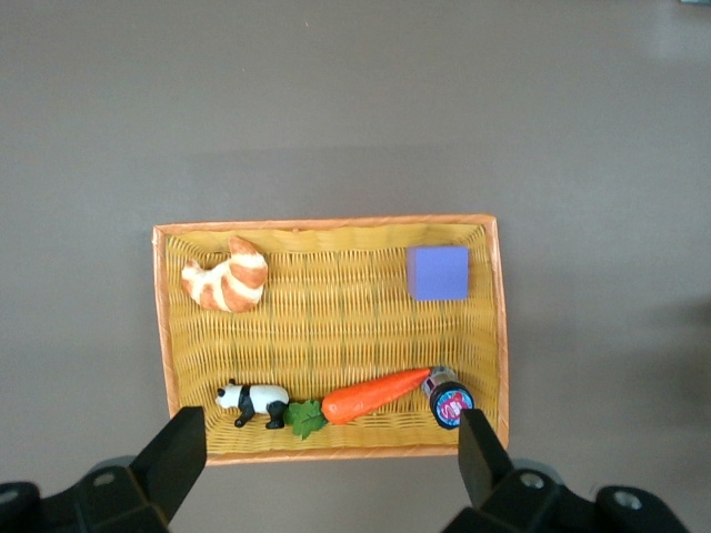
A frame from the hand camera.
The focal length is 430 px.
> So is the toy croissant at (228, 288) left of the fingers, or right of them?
Left
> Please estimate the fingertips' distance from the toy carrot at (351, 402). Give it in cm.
Approx. 38 centimetres
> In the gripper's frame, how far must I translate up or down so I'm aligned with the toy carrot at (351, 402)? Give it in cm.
Down 13 centimetres
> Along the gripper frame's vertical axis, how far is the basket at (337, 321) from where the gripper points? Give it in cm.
Down 4 centimetres
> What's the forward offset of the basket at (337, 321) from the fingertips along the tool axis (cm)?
Approx. 39 centimetres
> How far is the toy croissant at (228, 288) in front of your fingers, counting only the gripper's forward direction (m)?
Approx. 0.34 metres
